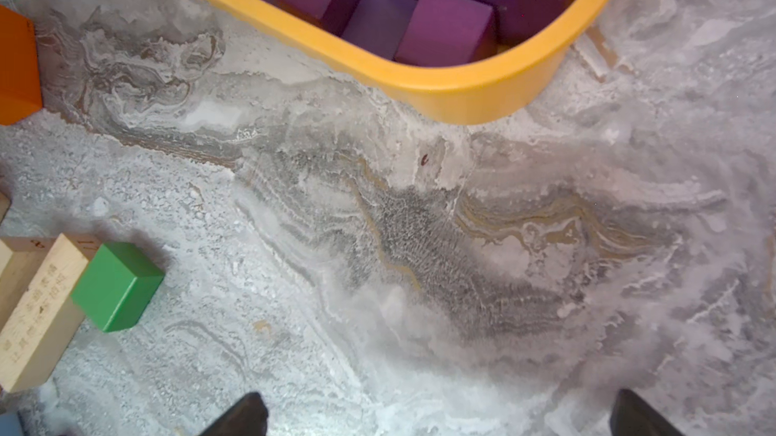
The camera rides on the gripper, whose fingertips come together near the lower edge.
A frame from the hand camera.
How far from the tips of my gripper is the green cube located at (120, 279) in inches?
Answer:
6.7 in
